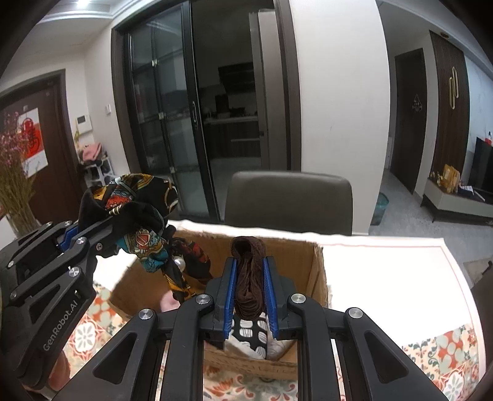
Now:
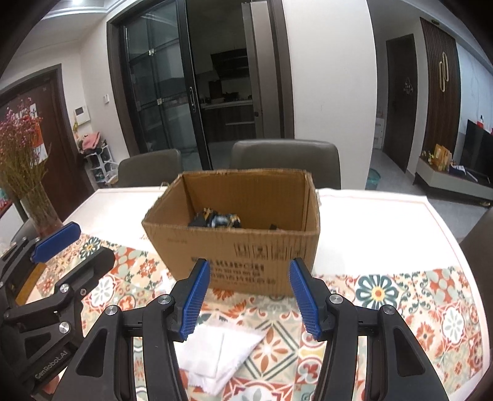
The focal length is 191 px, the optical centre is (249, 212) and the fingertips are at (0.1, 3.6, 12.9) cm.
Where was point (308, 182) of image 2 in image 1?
[317, 257]
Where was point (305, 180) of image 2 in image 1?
[315, 255]
